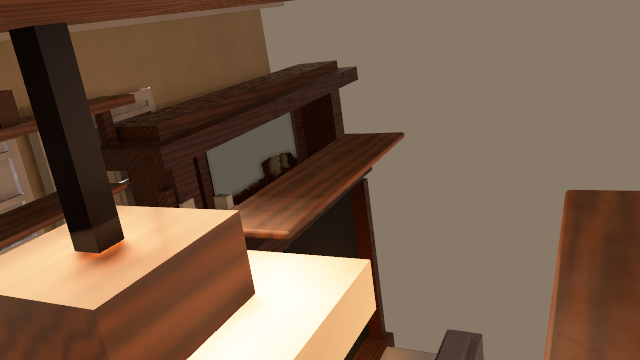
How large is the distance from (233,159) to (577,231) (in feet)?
8.975

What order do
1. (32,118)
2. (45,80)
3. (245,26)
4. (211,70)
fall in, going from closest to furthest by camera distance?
1. (45,80)
2. (32,118)
3. (211,70)
4. (245,26)

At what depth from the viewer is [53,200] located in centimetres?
94.6

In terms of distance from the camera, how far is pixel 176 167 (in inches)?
97.82

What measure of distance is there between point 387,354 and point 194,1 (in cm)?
429.6

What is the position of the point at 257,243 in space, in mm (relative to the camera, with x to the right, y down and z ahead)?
(-328, 333, 2869)

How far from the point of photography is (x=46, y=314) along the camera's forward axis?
1.307 ft

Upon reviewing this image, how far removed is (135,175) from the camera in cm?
257.2

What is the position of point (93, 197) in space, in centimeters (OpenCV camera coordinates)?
(-19.2, 1.5, 46.2)

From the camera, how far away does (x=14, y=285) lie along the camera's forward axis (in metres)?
0.429

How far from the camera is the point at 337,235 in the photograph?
3.990 meters

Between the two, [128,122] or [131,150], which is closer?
[131,150]

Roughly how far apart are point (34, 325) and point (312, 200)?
410 millimetres

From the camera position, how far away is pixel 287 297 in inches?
21.01

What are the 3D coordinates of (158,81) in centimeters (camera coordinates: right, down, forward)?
(-88.5, -54.0, 299.5)

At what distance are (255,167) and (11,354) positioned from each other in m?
2.956

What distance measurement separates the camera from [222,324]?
502 millimetres

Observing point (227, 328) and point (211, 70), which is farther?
point (211, 70)

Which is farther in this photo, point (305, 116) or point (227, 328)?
point (305, 116)

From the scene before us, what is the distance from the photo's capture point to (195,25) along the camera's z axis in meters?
3.269

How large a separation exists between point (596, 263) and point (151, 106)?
8.648 feet

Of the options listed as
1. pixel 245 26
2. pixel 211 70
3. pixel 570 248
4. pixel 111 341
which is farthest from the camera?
pixel 245 26

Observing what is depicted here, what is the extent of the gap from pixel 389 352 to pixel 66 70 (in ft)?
14.064
